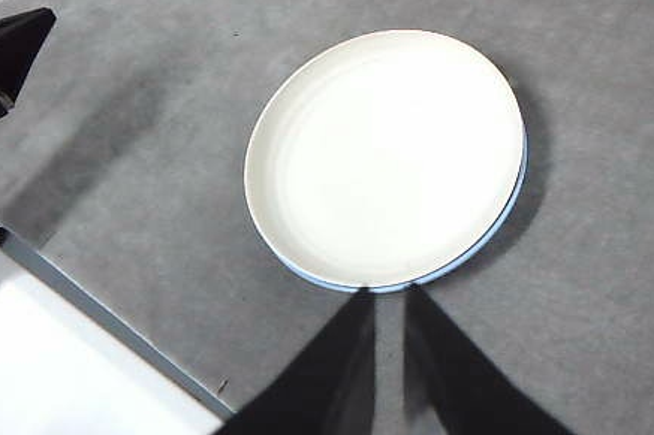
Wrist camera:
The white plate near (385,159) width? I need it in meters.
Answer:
Close to 0.201 meters.
